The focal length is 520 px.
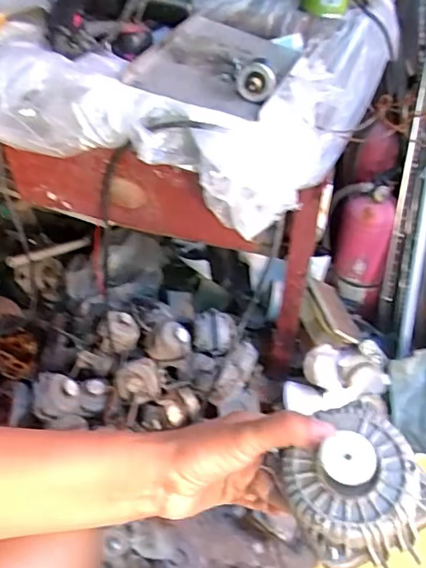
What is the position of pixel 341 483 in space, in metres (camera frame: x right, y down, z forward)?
(0.074, 0.114, 0.307)

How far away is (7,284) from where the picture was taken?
132.3 cm

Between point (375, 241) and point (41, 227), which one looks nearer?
point (375, 241)

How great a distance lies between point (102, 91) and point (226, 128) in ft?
0.47

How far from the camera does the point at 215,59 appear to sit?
658 millimetres

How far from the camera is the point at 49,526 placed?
1.133 ft

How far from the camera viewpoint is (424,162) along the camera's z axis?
1052 mm

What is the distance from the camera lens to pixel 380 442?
1.075 ft

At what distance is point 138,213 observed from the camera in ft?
2.08

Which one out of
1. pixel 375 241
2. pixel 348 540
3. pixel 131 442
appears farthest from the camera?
pixel 375 241

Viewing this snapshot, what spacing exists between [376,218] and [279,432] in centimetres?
90.3

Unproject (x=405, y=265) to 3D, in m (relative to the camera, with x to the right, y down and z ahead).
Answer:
(0.424, -0.043, 1.165)

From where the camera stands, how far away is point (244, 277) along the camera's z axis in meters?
1.26

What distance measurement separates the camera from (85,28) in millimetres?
673

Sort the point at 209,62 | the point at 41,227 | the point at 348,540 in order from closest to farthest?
the point at 348,540, the point at 209,62, the point at 41,227

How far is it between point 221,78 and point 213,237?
19.2 centimetres

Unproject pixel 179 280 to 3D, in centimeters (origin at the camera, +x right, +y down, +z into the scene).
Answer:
(-8.7, -1.0, 131.7)

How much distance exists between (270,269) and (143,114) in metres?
0.70

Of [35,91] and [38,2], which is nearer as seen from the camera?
[35,91]

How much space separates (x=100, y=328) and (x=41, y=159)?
0.51 meters

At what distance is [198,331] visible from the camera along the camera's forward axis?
3.619ft

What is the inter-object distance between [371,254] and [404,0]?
1.725 ft

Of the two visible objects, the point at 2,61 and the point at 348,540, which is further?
the point at 2,61
